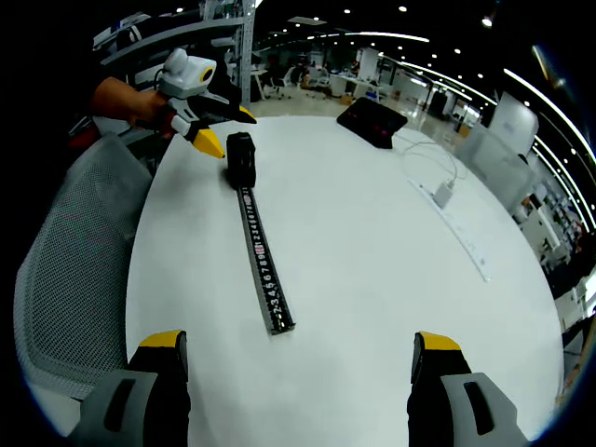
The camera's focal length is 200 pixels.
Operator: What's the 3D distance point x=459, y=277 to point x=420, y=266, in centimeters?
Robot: It comes to 8.7 centimeters.
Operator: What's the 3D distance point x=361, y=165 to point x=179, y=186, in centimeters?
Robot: It comes to 39.1 centimeters.
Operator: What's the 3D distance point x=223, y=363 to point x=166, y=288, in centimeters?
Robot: It comes to 11.7 centimeters.
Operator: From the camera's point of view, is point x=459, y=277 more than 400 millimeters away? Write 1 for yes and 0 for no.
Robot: 0
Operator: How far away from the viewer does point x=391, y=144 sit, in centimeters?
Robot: About 50.1 centimeters from the camera.
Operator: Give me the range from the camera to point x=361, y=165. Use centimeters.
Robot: That's 41.2 centimeters.
